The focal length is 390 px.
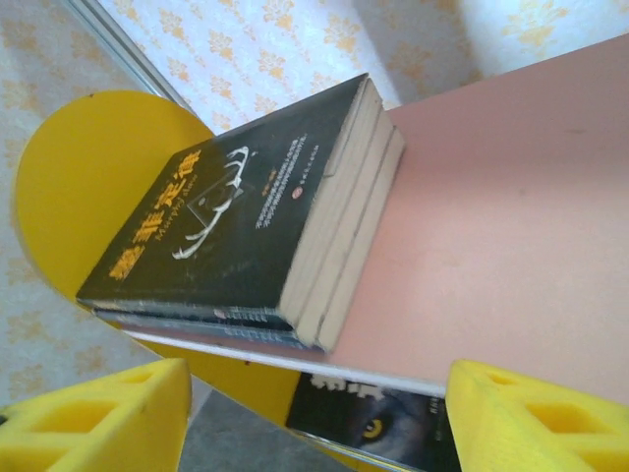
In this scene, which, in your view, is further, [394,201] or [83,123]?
[83,123]

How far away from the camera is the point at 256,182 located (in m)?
0.218

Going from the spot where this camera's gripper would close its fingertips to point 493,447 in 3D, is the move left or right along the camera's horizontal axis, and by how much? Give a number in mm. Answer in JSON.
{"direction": "right", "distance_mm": 32}

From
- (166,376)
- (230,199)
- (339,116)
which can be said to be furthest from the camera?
(230,199)

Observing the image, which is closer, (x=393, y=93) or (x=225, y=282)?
(x=225, y=282)

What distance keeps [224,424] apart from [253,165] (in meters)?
0.636

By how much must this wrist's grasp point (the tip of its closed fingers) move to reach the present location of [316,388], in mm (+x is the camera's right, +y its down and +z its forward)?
(-2, 140, 338)

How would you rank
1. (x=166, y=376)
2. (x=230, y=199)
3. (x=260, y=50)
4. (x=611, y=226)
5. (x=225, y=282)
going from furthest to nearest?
1. (x=260, y=50)
2. (x=230, y=199)
3. (x=225, y=282)
4. (x=611, y=226)
5. (x=166, y=376)

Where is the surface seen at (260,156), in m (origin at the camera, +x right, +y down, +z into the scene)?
(-0.035, -0.046, 0.234)

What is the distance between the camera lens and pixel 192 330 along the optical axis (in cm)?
21.8

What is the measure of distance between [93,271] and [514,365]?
28.3 centimetres

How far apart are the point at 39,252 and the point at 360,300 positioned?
23.1 cm

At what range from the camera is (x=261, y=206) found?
0.653 ft

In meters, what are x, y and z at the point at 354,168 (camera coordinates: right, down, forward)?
(0.019, -0.033, 0.200)

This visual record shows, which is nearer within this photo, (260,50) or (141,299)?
(141,299)

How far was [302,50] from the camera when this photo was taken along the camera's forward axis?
0.546m

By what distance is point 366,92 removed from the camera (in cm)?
21.1

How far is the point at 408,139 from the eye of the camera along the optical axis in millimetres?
254

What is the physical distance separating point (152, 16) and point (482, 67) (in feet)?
1.725

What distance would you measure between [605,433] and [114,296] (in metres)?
0.253

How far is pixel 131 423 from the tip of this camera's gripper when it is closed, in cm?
4.3

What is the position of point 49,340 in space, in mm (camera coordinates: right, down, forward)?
(-459, 184, 649)

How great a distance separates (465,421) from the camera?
0.082 m

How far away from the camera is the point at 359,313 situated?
180 millimetres

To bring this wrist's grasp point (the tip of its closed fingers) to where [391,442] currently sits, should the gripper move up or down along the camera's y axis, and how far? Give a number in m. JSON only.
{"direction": "down", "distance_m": 0.159}

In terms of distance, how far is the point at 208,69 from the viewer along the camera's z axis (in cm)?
67.0

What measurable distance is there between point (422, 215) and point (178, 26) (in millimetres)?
604
